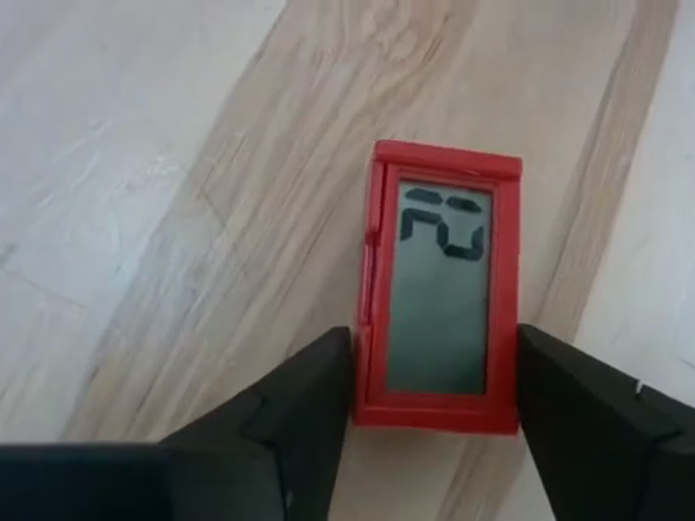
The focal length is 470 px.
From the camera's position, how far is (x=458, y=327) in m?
0.095

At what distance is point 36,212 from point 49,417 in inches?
1.64

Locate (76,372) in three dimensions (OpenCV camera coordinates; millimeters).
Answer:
(-54, 22, 98)

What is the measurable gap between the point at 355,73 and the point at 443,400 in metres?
0.077

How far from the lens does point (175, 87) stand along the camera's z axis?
0.108m

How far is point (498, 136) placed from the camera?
11.1 cm

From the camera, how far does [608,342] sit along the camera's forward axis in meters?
0.105

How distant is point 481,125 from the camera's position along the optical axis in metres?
0.111

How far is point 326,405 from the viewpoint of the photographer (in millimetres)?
81

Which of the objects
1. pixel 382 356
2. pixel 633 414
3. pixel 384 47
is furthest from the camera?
pixel 384 47

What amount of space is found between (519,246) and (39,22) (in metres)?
0.115

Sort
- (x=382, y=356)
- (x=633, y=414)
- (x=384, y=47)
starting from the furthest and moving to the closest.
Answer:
(x=384, y=47) → (x=382, y=356) → (x=633, y=414)

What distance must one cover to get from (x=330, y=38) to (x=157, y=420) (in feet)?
0.304

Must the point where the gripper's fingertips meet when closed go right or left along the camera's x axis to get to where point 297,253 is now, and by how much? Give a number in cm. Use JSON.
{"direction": "left", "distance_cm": 3.1}

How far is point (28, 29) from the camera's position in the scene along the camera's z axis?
0.357 feet

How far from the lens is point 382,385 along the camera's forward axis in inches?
3.62

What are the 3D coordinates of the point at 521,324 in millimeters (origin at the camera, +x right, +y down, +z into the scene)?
(38, 14, 100)

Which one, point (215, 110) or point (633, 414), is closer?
point (633, 414)

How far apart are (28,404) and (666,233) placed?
0.146 m

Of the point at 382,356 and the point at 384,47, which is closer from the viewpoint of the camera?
the point at 382,356

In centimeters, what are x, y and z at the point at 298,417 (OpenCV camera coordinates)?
(-0.7, 2.2, 6.7)

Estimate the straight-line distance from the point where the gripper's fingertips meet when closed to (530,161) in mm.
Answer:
50

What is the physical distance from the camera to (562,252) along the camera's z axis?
0.107m

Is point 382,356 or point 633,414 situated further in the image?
point 382,356

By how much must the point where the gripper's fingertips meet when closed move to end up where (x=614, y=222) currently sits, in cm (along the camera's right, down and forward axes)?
(4.5, -3.0, 0.1)

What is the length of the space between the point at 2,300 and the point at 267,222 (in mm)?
54

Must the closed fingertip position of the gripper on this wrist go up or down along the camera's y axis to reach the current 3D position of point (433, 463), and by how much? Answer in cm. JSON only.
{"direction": "down", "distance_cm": 2.3}
